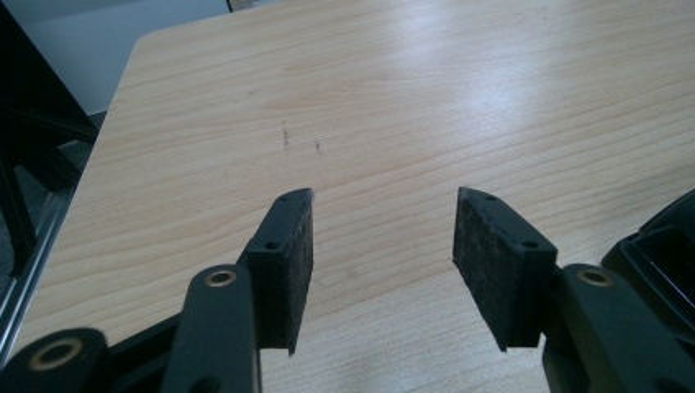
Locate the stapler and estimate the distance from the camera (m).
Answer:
(659, 246), 0.138 m

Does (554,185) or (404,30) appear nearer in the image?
(554,185)

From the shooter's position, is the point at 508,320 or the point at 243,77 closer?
the point at 508,320

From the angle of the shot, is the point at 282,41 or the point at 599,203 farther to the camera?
the point at 282,41

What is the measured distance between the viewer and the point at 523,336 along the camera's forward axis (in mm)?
77

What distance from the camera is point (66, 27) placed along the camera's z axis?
45.30 inches

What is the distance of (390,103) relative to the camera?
265mm

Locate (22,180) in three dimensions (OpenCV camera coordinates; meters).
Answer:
(-1.123, -0.052, 1.215)

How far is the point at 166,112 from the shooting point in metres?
0.300

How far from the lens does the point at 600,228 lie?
0.564ft

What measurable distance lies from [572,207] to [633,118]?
90mm

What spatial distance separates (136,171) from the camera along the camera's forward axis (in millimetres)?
252

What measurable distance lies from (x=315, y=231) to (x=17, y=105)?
1277mm

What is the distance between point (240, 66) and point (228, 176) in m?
0.154

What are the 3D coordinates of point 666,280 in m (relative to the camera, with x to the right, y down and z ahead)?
(0.107, 0.029, 0.119)

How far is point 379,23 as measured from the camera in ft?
1.183

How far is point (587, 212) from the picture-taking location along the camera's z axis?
18.0 centimetres

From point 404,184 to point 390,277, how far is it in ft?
0.202
